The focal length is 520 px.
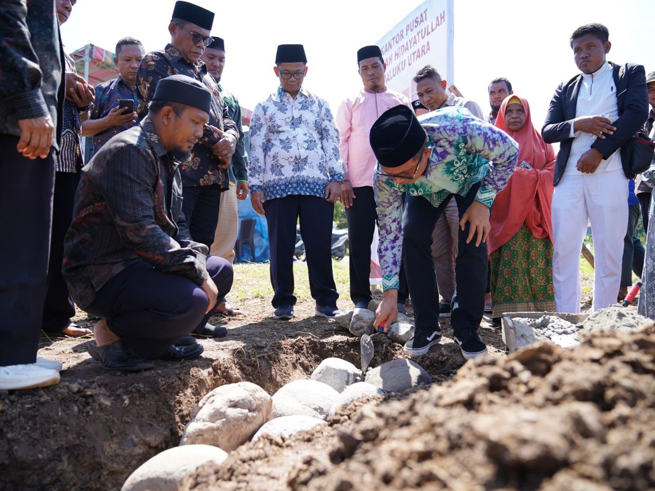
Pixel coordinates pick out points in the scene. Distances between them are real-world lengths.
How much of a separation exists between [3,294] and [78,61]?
10180 mm

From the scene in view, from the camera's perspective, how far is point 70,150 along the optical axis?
3349 millimetres

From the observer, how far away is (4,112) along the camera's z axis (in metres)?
2.14

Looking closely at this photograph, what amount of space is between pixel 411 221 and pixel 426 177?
1.03 feet

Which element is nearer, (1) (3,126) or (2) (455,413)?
(2) (455,413)

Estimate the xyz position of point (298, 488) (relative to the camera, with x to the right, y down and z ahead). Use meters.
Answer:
(-0.08, 0.67, 1.44)

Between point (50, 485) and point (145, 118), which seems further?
point (145, 118)

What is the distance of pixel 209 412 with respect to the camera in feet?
7.64

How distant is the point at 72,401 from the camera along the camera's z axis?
7.53ft

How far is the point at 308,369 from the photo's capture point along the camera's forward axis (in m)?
3.49

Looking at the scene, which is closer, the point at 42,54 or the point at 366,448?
the point at 366,448

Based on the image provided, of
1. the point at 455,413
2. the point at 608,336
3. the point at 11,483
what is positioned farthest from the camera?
the point at 11,483

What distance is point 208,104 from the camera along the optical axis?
2800mm

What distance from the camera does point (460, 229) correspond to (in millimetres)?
3152

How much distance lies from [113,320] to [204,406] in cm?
65

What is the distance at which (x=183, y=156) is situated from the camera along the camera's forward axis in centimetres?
276

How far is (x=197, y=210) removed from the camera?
3.92m

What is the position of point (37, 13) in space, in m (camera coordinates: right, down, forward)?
(-1.28, -1.02, 2.29)

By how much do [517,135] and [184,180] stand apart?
9.46 ft

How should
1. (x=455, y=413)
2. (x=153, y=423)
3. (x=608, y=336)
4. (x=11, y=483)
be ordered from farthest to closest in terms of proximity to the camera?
(x=153, y=423) → (x=11, y=483) → (x=608, y=336) → (x=455, y=413)

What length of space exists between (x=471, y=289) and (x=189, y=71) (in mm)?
2475

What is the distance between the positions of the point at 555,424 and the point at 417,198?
7.60 feet

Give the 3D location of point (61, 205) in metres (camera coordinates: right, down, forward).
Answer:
(-1.69, -0.25, 3.28)
